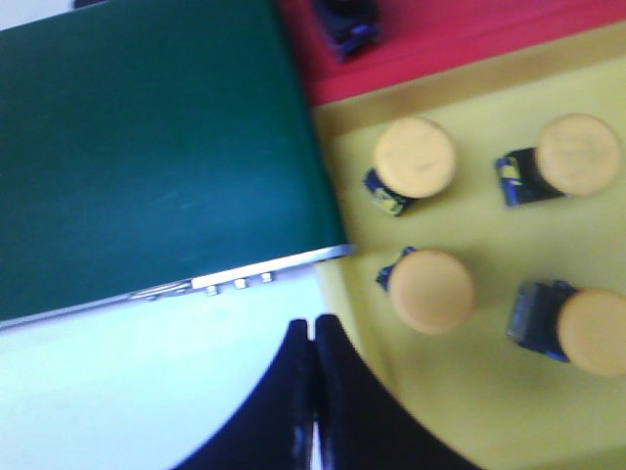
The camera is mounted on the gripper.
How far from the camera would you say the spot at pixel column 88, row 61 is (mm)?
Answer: Approximately 249 millimeters.
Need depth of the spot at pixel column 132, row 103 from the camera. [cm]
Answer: Looks like 24.6 centimeters.
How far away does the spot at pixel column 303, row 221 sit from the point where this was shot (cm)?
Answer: 23.5 centimeters, roughly.
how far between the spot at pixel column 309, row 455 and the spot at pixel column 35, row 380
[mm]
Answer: Roughly 302 millimeters.
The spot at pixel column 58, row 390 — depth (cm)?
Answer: The spot at pixel column 58, row 390 sits about 30.5 centimeters away.
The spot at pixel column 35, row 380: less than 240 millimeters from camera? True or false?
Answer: False.
